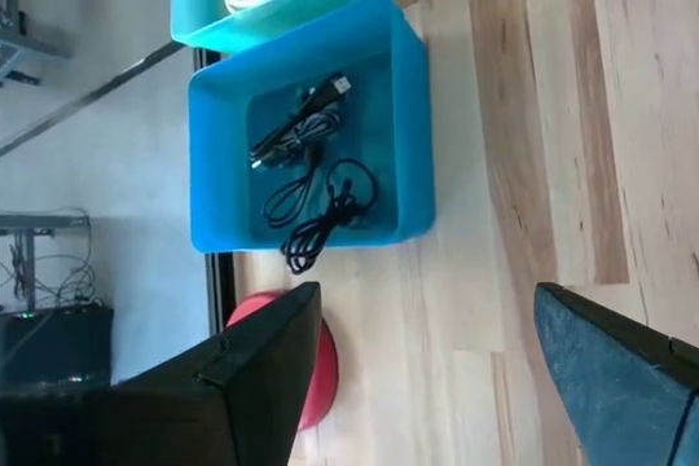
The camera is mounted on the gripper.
Is the blue plastic bin at (x=360, y=43) inside 200 millimeters of the manipulator's finger tips?
no
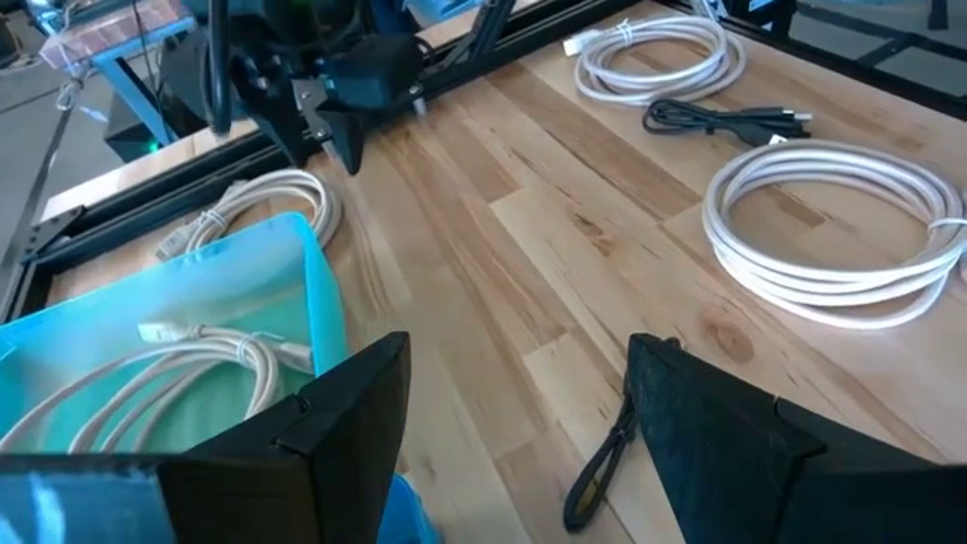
Is the blue plastic bin at (x=253, y=284) inside 700 millimeters of the manipulator's finger tips?
yes
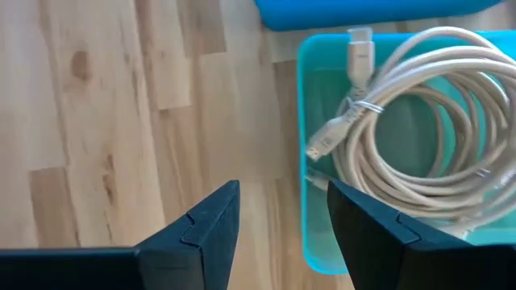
Is the teal bin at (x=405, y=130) inside 400 millimeters of the manipulator's finger tips?
yes
